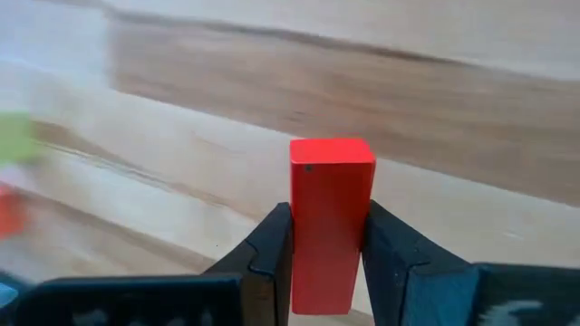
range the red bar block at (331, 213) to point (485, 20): 0.088 m
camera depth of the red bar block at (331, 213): 0.089 m
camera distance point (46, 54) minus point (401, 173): 0.039 m
